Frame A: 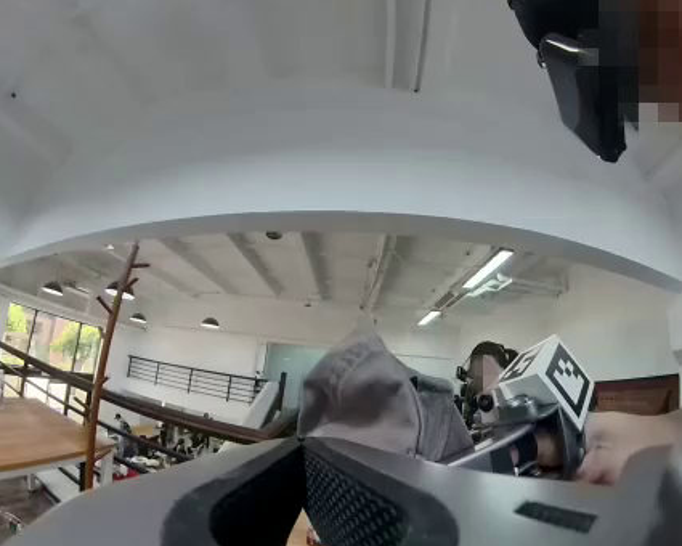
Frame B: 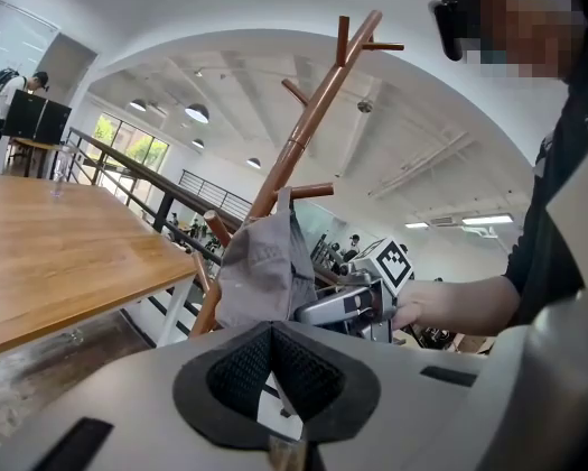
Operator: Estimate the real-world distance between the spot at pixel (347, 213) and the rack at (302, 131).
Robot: 5.46 m
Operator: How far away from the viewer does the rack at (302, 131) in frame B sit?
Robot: 0.21 m
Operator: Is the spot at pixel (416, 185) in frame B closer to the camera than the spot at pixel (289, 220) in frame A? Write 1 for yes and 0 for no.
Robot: 0
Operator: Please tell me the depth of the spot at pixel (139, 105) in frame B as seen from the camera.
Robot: 2.72 m
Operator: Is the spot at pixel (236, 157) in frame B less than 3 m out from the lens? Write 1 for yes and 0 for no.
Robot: 0
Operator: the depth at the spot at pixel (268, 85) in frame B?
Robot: 2.84 m
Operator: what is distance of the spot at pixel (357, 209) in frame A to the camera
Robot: 1.25 m
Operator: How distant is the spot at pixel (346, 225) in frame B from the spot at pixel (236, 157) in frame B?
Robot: 4.33 m
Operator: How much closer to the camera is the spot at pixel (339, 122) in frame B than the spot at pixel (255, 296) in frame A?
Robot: 2.75 m
